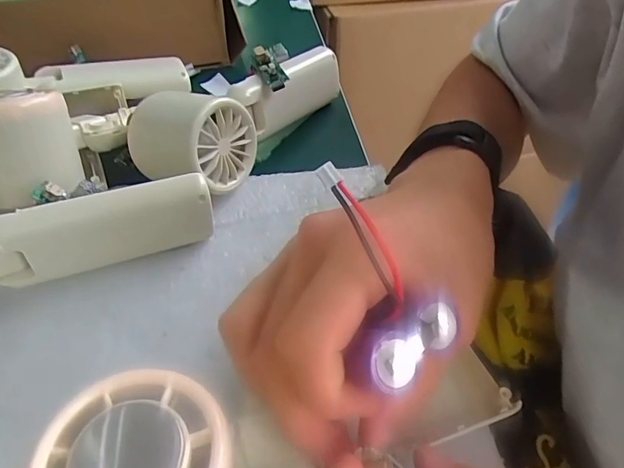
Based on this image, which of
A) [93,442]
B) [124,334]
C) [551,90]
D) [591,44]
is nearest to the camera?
[93,442]

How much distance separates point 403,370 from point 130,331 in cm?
14.3

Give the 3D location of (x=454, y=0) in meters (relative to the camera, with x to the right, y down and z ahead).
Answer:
(0.203, -0.333, 0.661)

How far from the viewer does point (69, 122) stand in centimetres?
26.6

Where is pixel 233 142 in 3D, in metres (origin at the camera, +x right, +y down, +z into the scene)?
(-0.045, -0.053, 0.269)

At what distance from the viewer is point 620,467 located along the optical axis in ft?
0.78

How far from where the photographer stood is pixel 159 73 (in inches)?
13.95

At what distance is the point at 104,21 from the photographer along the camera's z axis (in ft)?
1.16

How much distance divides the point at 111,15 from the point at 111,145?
0.443ft

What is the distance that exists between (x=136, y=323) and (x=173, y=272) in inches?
1.27

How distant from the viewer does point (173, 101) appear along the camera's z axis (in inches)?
10.50

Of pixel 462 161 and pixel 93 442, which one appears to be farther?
pixel 462 161

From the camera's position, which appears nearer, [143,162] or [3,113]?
[3,113]

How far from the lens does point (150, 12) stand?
1.163 ft

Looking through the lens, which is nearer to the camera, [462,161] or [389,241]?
[389,241]

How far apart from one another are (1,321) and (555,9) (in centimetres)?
34.1

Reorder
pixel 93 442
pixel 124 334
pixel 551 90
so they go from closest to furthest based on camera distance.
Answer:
pixel 93 442, pixel 124 334, pixel 551 90

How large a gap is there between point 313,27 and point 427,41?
0.26 meters

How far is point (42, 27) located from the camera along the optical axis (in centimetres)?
35.7

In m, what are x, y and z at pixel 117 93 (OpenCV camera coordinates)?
(-0.133, -0.096, 0.316)

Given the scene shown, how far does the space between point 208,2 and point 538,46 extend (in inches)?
9.63

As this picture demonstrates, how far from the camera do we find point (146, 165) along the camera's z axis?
275mm

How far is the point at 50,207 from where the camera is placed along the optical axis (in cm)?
21.3
